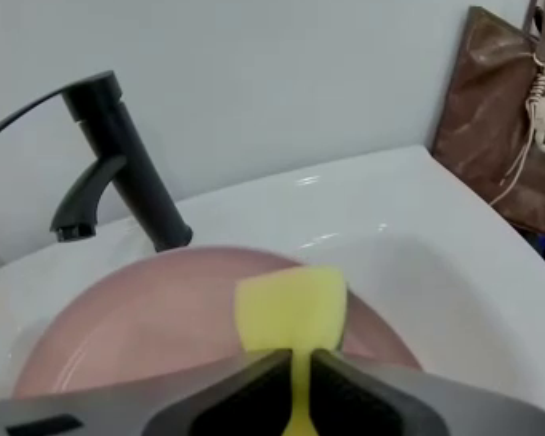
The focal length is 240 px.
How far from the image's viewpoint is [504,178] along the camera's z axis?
9.84 inches

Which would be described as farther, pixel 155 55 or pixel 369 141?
pixel 369 141

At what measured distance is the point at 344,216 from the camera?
0.256 meters

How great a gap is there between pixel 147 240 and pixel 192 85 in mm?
185

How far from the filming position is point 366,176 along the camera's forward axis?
0.290 metres

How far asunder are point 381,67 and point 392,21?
59 millimetres

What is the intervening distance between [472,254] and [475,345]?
0.289 ft

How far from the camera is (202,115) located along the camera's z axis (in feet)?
0.897

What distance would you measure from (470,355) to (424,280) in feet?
0.285

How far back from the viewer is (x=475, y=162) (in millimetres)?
270

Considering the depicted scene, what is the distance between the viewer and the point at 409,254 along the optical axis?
0.226m

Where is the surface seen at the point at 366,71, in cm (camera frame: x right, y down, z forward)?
(11.3, -18.6, 26.2)

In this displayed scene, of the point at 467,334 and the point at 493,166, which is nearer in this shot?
the point at 467,334

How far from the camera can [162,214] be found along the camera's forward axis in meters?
0.230

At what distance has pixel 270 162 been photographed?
32.3 centimetres

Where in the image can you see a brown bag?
(541, 146)

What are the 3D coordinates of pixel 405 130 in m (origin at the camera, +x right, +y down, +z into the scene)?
(0.194, -0.134, 0.316)
